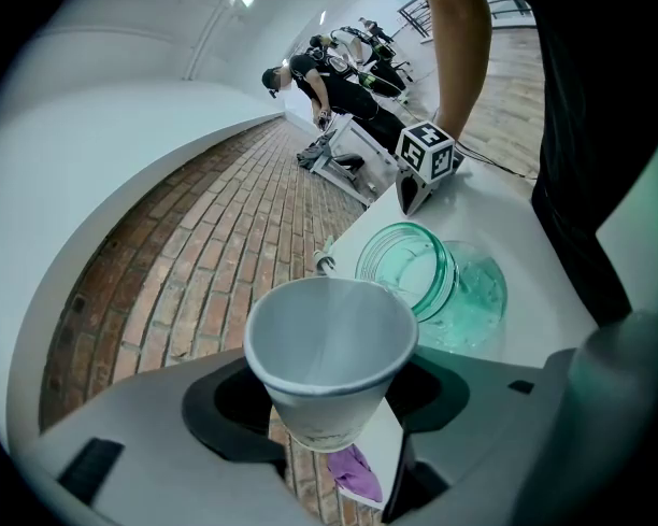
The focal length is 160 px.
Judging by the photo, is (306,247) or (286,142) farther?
(286,142)

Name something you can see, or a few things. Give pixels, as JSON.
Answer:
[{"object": "bottle", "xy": [435, 275]}, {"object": "cup", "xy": [330, 350]}]

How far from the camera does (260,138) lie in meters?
1.258

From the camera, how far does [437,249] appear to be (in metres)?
0.079

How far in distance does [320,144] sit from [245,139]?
2.124 feet

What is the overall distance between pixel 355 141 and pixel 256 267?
10.571 feet

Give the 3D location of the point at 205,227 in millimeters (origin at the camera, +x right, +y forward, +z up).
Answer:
(-419, 466, 122)

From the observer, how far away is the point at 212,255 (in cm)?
43.4

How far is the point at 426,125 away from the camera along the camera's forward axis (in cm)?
20.7

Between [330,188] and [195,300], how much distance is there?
4.619 ft

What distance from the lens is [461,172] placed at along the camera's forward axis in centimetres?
28.9

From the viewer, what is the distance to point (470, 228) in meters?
0.255

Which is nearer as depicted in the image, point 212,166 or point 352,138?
point 212,166

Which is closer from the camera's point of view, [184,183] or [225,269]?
[225,269]

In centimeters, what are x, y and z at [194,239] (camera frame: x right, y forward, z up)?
(-42.4, 41.9, 7.5)

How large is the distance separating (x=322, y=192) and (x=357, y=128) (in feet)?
2.132

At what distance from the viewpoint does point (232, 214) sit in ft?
1.878

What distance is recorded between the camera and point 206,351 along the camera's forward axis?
0.963 feet
